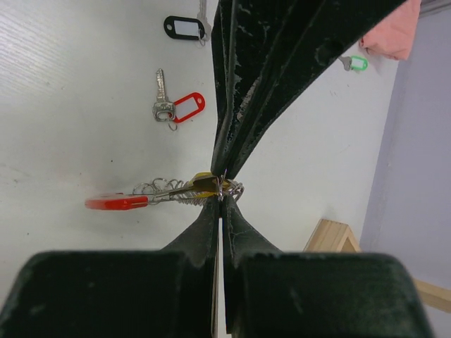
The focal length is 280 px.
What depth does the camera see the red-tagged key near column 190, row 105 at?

30.0cm

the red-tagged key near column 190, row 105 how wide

2.2cm

